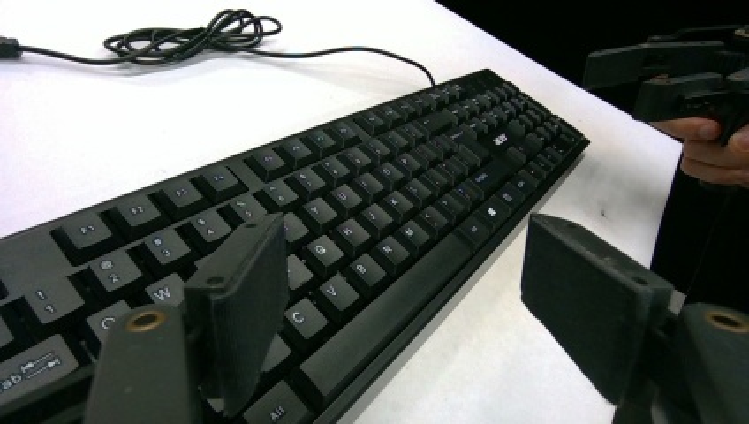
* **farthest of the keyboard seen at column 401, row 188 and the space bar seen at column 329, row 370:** keyboard
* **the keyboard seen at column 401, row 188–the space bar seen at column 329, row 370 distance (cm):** 11
